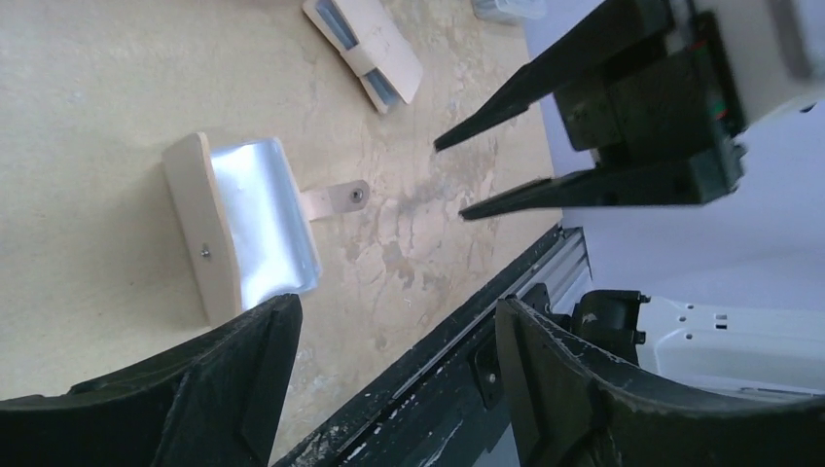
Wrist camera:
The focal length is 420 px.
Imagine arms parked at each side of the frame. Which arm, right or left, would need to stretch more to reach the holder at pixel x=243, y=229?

Right

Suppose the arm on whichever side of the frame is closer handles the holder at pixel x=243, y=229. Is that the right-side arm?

No

